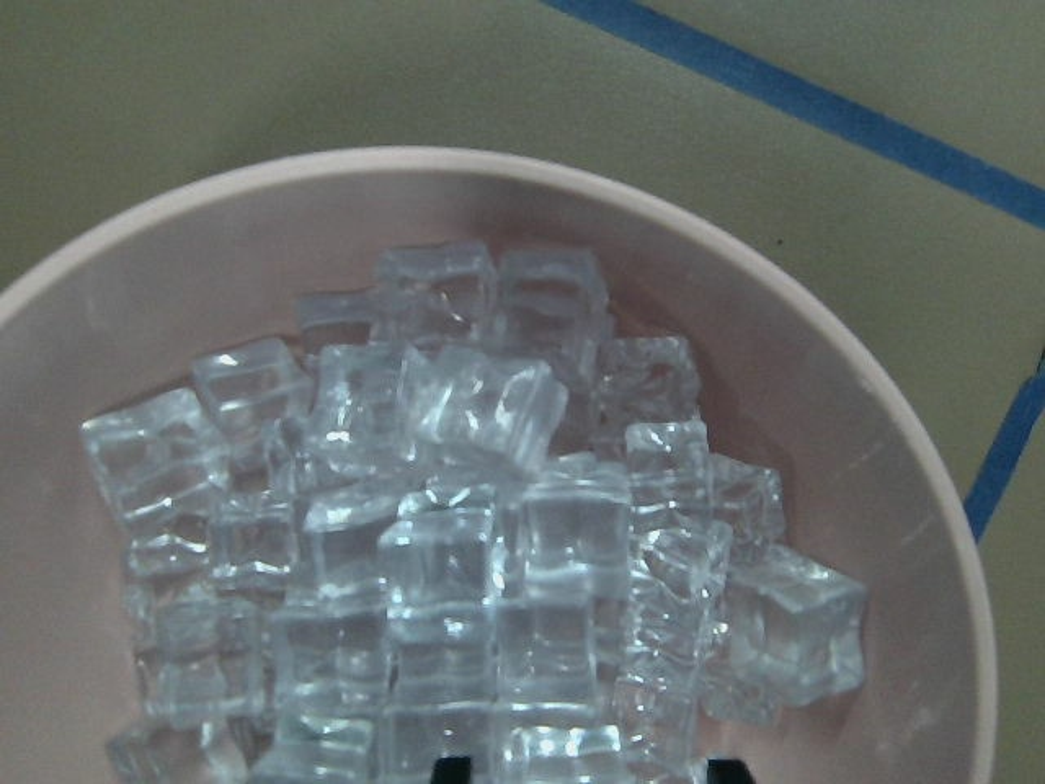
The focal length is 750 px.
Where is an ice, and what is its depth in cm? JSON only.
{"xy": [154, 752], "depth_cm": 17.8}
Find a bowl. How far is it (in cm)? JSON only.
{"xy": [201, 268], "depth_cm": 13.8}
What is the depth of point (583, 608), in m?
0.168
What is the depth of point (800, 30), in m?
0.207
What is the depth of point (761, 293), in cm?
12.3
